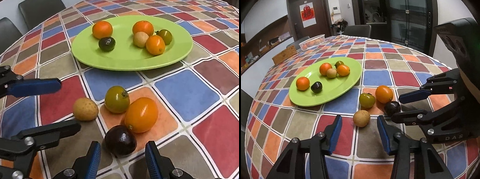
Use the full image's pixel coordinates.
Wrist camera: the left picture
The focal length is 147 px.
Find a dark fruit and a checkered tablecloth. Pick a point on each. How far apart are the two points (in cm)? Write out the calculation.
Dark fruit: at (120, 140), depth ≈ 12.1 cm
Checkered tablecloth: at (211, 94), depth ≈ 16.8 cm
Difference across the image ≈ 12.7 cm
Depth difference = 16.8 - 12.1 = 4.7 cm
Distance = √(difference across the image² + depth difference²) = √(12.7² + 4.7²) = 13.5 cm
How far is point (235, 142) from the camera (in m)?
0.124
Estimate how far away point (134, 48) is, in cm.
23.7
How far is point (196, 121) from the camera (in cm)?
14.7
